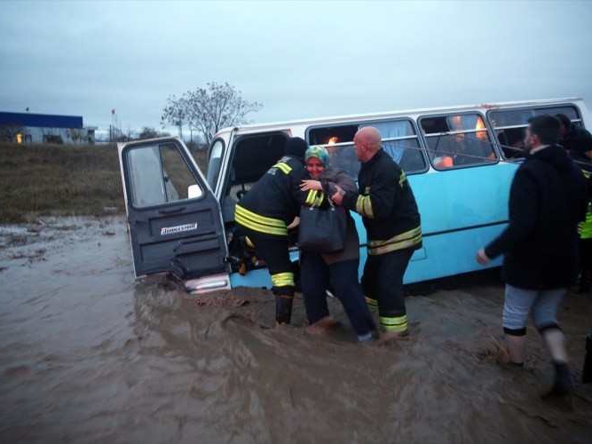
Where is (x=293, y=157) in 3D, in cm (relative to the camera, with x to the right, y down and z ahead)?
(-2, -57, 402)

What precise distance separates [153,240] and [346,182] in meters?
2.08

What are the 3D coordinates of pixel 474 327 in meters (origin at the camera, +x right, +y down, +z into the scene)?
(1.78, 1.05, 4.51)

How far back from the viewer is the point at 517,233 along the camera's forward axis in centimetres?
297

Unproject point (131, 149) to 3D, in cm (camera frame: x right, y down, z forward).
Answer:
(-176, -77, 482)

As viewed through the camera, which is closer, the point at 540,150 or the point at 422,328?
the point at 540,150

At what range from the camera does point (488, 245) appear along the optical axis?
3.06 meters

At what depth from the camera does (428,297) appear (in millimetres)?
5421

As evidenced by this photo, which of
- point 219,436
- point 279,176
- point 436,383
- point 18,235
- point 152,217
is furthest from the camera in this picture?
point 18,235

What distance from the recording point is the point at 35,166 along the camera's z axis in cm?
2110

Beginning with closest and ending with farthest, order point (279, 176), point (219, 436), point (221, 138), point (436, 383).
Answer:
point (219, 436)
point (436, 383)
point (279, 176)
point (221, 138)

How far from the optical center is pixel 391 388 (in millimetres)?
3052

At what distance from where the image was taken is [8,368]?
3.48m

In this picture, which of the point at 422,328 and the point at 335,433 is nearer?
the point at 335,433

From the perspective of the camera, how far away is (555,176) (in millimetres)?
3000

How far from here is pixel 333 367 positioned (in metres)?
3.29

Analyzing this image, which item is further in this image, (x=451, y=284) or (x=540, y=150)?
(x=451, y=284)

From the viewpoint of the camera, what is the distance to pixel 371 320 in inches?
149

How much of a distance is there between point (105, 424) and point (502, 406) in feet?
8.06

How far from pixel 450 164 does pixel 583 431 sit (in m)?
3.54

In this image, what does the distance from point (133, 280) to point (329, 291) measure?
2697 millimetres

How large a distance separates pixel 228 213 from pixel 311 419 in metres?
3.20

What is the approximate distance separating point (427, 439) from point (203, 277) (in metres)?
2.78
